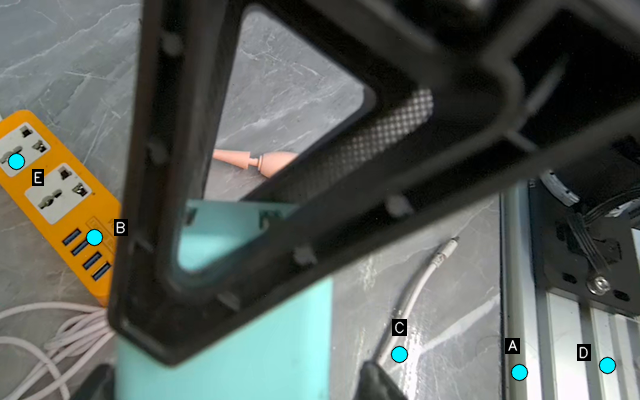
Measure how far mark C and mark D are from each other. approx. 141 mm
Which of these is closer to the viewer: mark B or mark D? mark B
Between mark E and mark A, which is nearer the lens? mark E
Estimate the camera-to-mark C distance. approx. 292 mm
